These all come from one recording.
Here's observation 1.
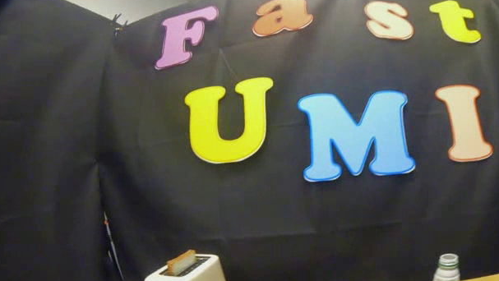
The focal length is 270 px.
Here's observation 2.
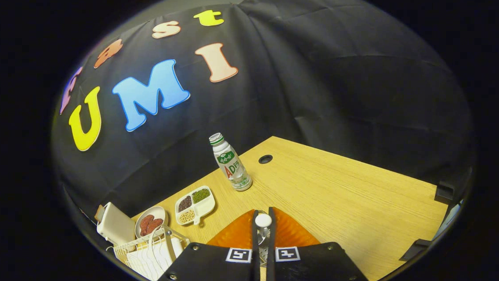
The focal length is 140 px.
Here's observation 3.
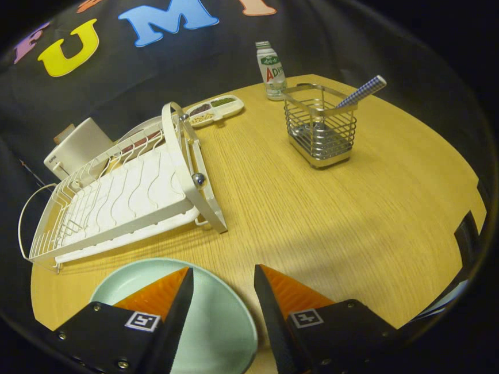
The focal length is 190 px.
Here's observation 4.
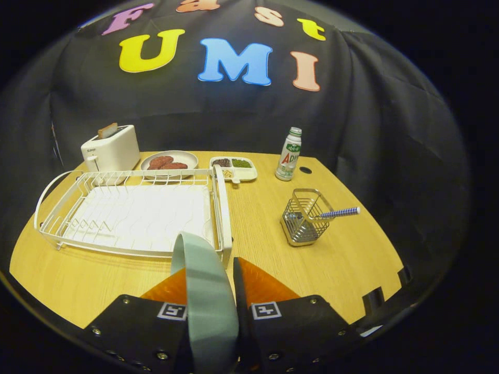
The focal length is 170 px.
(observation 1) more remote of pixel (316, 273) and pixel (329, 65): pixel (329, 65)
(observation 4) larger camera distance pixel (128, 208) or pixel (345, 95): pixel (345, 95)
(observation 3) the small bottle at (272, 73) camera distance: 37 centimetres
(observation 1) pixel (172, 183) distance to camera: 91 centimetres
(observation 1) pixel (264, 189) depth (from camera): 82 centimetres
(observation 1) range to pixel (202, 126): 94 centimetres
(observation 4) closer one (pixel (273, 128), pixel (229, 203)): pixel (229, 203)
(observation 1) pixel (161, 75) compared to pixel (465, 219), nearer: pixel (465, 219)
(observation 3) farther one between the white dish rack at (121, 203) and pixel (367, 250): the white dish rack at (121, 203)
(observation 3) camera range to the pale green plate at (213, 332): 11 centimetres
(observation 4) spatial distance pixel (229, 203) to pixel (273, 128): 60 centimetres
